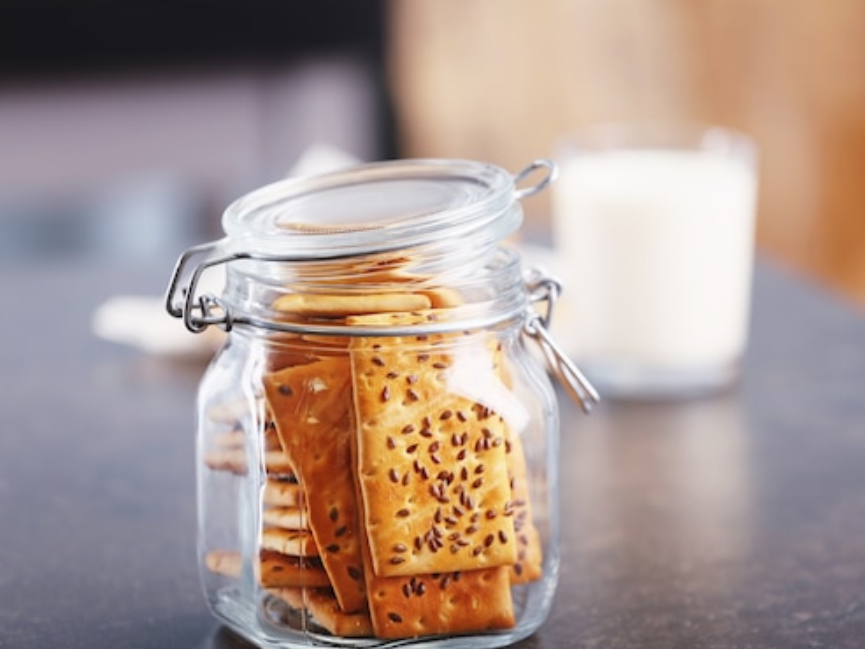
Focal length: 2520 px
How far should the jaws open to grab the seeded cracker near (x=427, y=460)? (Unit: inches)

Around 1.6in, I'd say.

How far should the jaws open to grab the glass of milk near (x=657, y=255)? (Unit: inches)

Around 3.0in, I'd say.

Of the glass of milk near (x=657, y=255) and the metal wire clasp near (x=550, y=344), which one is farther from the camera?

That's the glass of milk.

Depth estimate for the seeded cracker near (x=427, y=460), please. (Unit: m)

It's 0.671m away.

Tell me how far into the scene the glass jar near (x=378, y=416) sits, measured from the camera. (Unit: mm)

It's roughly 666mm from the lens.

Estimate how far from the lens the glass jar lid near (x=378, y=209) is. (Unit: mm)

About 710mm from the camera.

